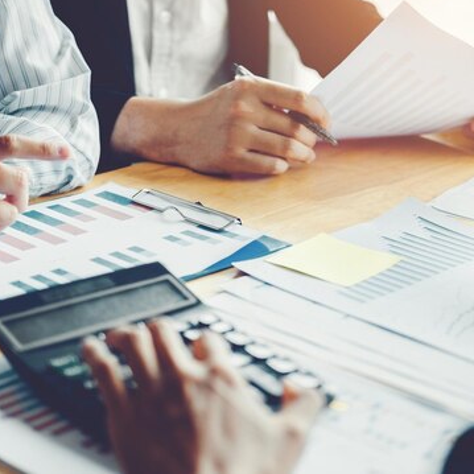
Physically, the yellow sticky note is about 8.8 centimeters in length.
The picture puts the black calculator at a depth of 79.5 centimeters.
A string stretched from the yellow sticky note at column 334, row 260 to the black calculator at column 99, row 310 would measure 20.1 centimeters.
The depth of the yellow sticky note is 93.2 centimeters.
